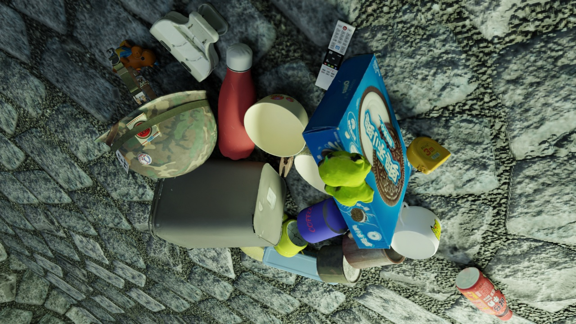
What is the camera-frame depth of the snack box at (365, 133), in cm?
64.1
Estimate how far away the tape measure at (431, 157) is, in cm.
68.4
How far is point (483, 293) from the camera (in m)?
0.841
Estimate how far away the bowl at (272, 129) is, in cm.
74.5
